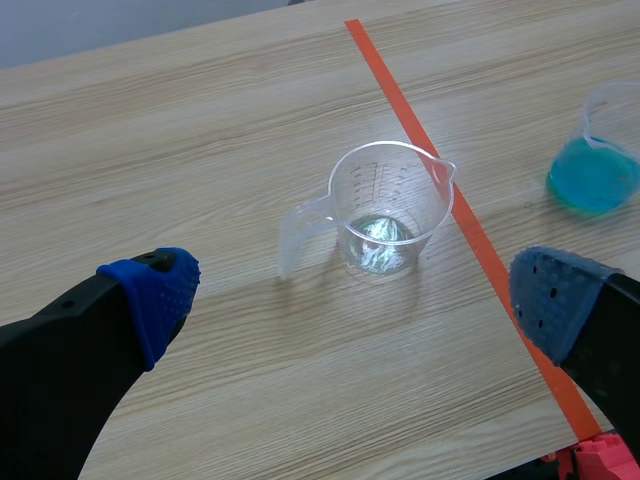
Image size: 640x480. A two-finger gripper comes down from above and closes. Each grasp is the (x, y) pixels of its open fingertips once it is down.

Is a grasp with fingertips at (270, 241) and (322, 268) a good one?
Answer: No

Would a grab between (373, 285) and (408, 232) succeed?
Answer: Yes

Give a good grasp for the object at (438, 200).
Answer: [[360, 276], [389, 235]]

